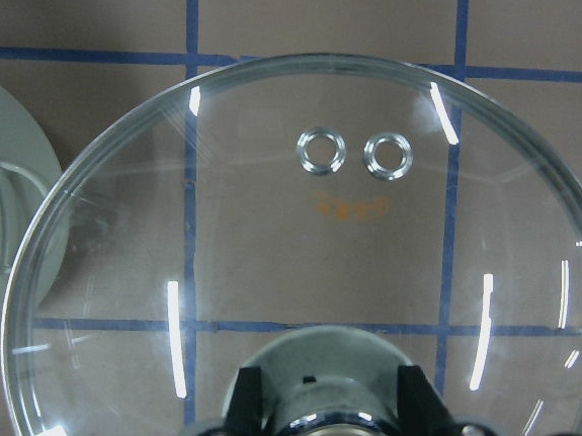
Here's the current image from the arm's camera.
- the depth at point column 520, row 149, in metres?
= 0.20
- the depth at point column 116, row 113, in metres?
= 0.41
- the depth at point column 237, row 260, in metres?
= 0.43
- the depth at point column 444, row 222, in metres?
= 0.43
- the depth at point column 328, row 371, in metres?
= 0.15
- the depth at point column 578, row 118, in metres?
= 0.42
